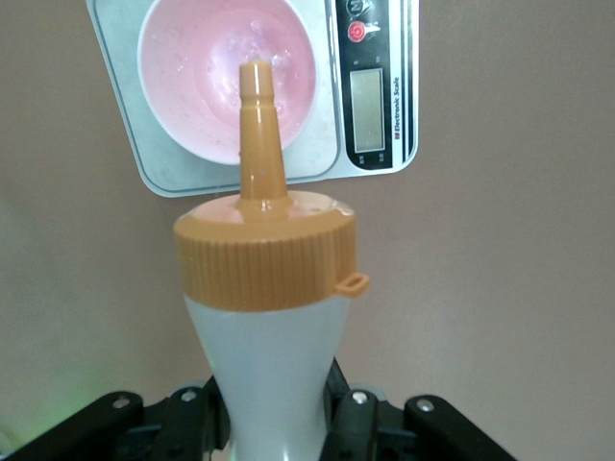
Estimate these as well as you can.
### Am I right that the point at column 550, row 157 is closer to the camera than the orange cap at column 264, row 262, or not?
No

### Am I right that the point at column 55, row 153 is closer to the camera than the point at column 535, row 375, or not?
Yes

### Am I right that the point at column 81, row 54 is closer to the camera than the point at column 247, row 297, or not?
No

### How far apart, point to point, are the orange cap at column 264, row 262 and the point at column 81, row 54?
approx 26.3 centimeters

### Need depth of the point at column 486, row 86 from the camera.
It's roughly 26.6 centimeters from the lens.

